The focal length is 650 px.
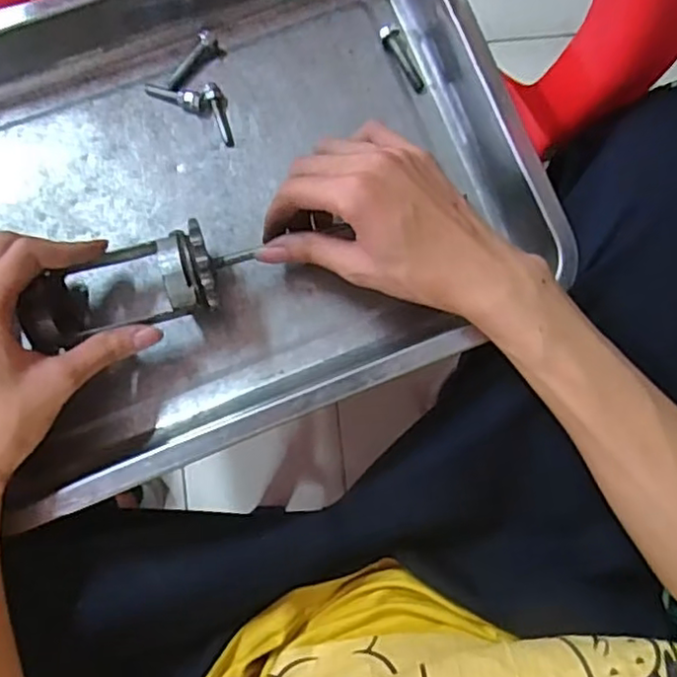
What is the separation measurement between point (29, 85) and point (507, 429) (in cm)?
38.1

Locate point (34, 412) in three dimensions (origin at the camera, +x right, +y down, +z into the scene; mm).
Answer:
(-158, 38, 336)

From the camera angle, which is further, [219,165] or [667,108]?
[219,165]

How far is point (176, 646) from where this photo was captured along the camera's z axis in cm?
40.1

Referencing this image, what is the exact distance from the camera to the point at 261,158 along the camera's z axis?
0.430 m

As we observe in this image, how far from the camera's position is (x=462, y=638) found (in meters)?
0.410

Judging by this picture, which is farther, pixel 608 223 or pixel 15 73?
pixel 15 73

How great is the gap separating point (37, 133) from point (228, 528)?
28.6cm

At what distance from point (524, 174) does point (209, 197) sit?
20.0 cm

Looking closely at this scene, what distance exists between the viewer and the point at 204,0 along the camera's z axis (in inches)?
17.32

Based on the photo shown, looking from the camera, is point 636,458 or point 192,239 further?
point 192,239

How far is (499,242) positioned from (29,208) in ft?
0.969

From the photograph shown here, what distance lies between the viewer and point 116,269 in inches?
16.39

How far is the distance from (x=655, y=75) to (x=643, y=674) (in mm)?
328

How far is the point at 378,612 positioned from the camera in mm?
430

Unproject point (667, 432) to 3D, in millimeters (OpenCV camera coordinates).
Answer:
(168, 48, 331)

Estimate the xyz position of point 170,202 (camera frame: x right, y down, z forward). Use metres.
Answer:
(-0.110, -0.089, 0.426)

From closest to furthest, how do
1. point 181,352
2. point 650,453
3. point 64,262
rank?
point 650,453, point 64,262, point 181,352

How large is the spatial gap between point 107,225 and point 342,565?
0.272m

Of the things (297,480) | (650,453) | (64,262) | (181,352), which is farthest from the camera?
(297,480)

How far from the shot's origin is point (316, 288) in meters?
0.422

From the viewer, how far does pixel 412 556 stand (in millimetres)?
432

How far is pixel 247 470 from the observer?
32.04 inches
